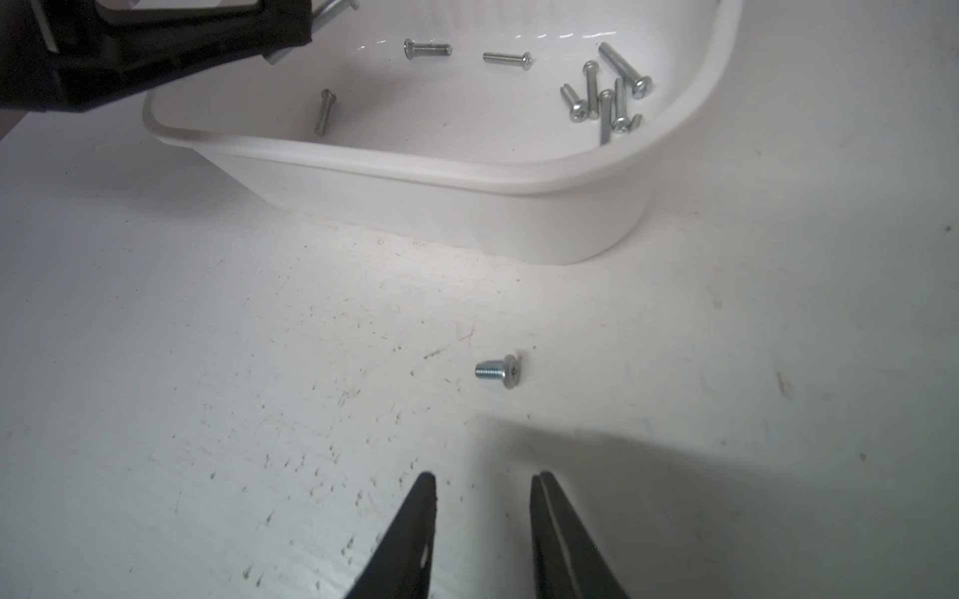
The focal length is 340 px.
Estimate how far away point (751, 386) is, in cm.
11.5
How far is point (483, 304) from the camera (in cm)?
14.9
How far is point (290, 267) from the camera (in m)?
0.183
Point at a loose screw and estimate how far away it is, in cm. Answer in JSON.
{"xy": [499, 373], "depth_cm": 13.2}
